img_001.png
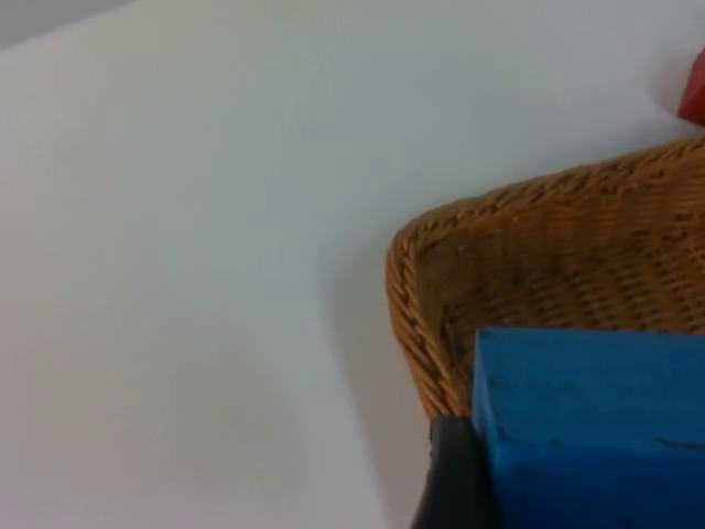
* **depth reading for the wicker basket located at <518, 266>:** 0.357 metres
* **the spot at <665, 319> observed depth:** 0.358 metres
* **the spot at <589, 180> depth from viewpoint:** 0.325 metres
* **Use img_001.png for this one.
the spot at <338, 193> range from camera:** 0.390 metres
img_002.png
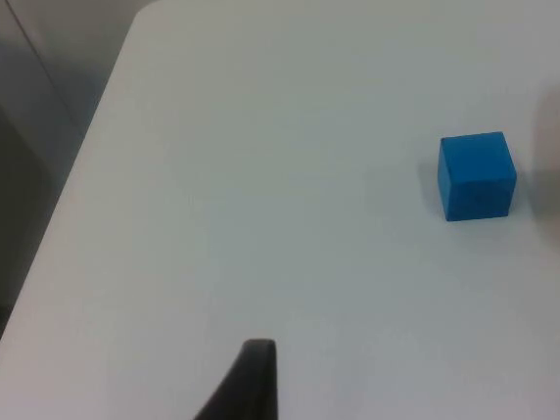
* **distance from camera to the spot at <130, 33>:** 0.740 metres
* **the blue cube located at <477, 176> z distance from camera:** 0.453 metres
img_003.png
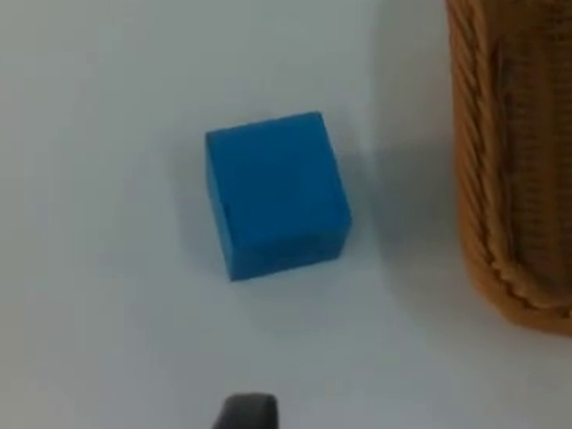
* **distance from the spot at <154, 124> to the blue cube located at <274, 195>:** 0.090 metres
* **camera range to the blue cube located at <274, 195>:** 0.376 metres
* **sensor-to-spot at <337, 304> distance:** 0.411 metres
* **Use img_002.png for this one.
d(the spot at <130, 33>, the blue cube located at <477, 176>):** 0.476 metres
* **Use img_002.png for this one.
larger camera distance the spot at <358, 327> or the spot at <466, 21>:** The spot at <466, 21>
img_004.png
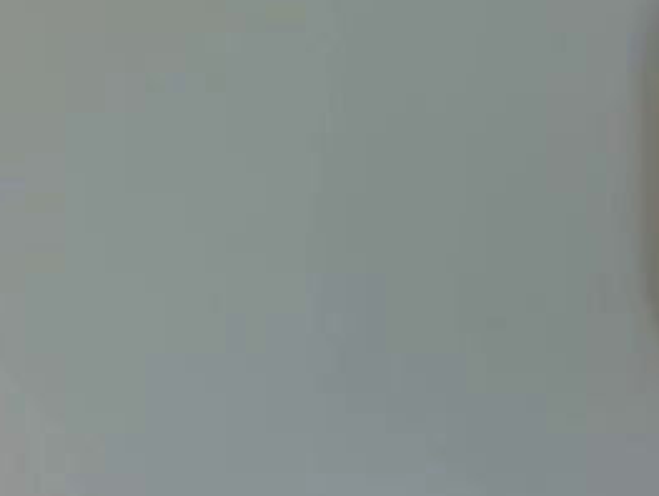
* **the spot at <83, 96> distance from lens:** 0.590 metres
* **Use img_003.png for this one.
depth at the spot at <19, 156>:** 0.429 metres
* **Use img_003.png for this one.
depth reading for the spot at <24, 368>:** 0.393 metres
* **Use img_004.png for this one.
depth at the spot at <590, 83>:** 0.574 metres
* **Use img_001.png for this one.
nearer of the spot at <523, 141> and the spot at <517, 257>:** The spot at <517, 257>
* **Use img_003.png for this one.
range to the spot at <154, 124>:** 0.439 metres
